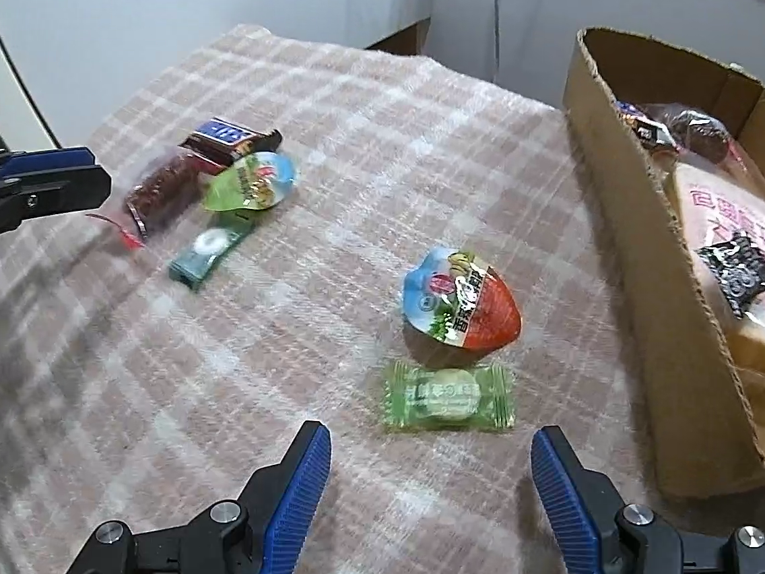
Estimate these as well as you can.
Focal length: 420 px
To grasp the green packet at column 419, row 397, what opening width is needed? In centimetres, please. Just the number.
2.2

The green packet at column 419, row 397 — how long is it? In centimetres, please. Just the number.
4.6

